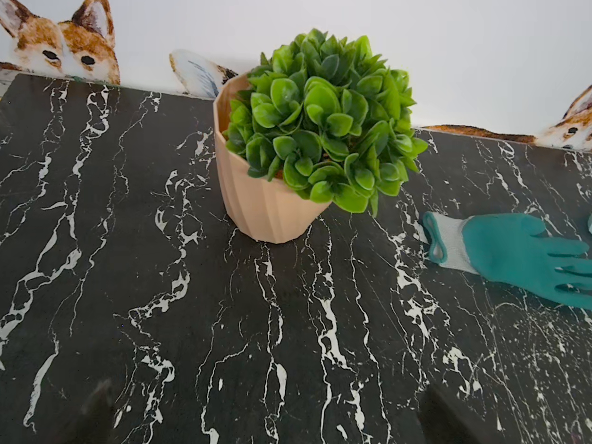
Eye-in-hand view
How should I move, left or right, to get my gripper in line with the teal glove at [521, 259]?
right
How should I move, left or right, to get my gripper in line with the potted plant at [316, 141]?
right
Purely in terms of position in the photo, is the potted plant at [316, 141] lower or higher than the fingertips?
higher
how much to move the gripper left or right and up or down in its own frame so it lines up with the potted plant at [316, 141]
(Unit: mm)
right: 30 / up: 39
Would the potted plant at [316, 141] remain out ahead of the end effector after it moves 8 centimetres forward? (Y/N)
Y
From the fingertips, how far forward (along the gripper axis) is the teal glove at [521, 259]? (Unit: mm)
245
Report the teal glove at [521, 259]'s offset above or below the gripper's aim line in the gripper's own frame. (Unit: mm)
down: 112
